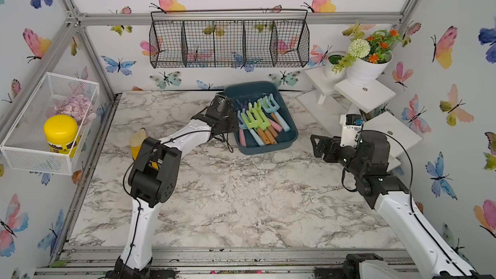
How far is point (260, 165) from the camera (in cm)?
100.7
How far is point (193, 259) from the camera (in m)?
0.82
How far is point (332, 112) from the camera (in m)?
1.16
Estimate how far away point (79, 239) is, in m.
0.84
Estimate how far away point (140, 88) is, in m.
1.27
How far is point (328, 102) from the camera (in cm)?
119.2
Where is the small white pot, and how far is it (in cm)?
(331, 58), 104.2 cm
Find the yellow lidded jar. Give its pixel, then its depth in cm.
(61, 130), 64.5 cm
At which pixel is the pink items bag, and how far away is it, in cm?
(80, 107), 70.5 cm
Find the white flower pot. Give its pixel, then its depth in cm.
(363, 72), 89.4 cm
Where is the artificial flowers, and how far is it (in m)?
(377, 48), 0.843 m
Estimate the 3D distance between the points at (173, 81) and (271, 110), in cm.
47.7
